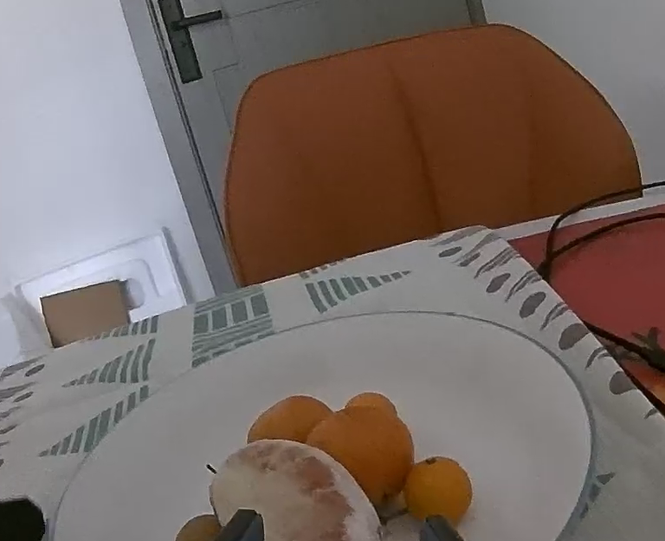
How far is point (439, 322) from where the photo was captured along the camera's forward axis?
0.966 ft

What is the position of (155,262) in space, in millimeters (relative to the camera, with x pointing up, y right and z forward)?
(30, -468, 1683)

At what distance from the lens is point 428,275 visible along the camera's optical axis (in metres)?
0.441

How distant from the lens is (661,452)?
0.694ft

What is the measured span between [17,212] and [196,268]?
52.5 cm

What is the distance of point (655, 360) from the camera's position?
0.936ft

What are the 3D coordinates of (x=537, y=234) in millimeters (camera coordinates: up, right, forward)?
(31, 158, 486)

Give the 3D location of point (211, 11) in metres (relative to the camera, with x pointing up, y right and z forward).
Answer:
(0.657, -0.298, 1.522)

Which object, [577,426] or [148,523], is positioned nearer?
[577,426]

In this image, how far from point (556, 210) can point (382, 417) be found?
0.561 metres

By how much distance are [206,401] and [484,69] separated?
59.5cm

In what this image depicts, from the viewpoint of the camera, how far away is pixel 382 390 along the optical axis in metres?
0.288

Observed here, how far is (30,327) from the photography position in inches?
63.56

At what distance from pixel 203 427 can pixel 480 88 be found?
59.2 centimetres

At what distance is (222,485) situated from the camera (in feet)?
0.690

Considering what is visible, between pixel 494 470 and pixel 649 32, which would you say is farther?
pixel 649 32

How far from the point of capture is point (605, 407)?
0.247m

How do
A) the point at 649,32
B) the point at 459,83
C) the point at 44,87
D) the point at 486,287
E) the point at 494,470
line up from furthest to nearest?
the point at 44,87 → the point at 649,32 → the point at 459,83 → the point at 486,287 → the point at 494,470

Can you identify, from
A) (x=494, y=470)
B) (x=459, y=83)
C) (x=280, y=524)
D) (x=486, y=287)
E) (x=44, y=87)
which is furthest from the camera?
(x=44, y=87)

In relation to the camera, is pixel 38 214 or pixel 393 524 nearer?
pixel 393 524

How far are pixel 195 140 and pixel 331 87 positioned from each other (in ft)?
3.122

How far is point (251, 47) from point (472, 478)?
4.952ft

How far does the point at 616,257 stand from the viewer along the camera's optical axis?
0.414m
